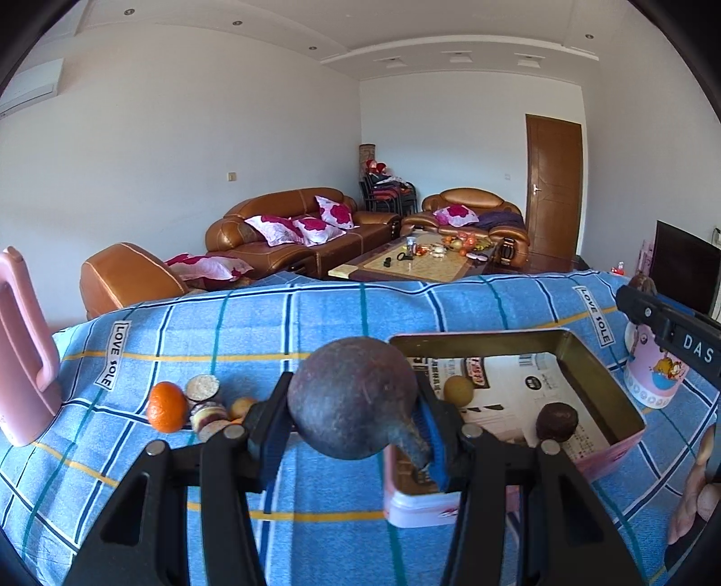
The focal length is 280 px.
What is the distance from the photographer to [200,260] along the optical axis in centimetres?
124.3

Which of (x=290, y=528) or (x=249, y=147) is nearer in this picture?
(x=290, y=528)

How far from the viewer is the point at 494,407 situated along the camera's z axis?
8.16 inches

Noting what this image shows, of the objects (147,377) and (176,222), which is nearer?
(147,377)

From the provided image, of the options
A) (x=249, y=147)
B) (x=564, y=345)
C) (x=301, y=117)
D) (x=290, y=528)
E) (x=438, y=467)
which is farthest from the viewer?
(x=301, y=117)

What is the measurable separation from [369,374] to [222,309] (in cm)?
25.1

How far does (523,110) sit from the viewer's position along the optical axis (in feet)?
8.551

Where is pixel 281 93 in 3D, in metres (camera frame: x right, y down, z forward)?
(-0.826, -2.495, 2.409)

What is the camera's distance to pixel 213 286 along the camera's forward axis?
1.226 metres

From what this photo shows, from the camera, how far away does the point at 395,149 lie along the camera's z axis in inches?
148.30

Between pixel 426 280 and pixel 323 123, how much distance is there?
3.062 metres

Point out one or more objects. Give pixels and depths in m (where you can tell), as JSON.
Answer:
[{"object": "stubby stem", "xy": [408, 440], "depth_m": 0.081}, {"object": "blue checked cloth", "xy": [316, 311], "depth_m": 0.286}, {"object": "orange mandarin", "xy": [167, 407], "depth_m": 0.181}, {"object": "shallow pink-walled tin box", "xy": [595, 374]}]

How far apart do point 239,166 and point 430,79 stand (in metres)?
3.217

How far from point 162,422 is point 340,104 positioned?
442.0 cm

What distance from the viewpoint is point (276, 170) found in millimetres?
2716

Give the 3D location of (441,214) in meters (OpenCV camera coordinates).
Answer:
(1.093, -1.144, 3.119)

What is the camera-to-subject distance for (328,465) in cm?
17.4

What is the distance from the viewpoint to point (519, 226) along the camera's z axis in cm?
273.5
